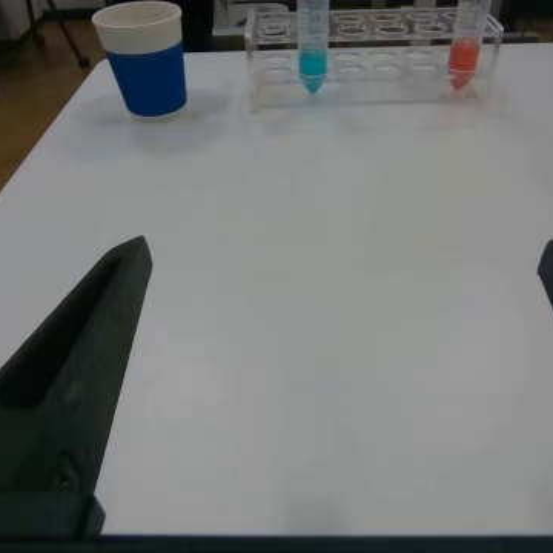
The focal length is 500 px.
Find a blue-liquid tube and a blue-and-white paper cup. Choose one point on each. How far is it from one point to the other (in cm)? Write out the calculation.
Blue-liquid tube: pixel (317, 22), depth ~ 44.9 cm
Blue-and-white paper cup: pixel (142, 68), depth ~ 43.8 cm
Difference across the image ~ 16.2 cm
Depth difference = 44.9 - 43.8 = 1.1 cm
Straight-line distance = sqrt(difference across the image**2 + depth difference**2) = sqrt(16.2**2 + 1.1**2) = 16.2 cm
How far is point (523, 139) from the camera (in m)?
0.446
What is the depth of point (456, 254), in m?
0.336
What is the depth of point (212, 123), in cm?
47.4
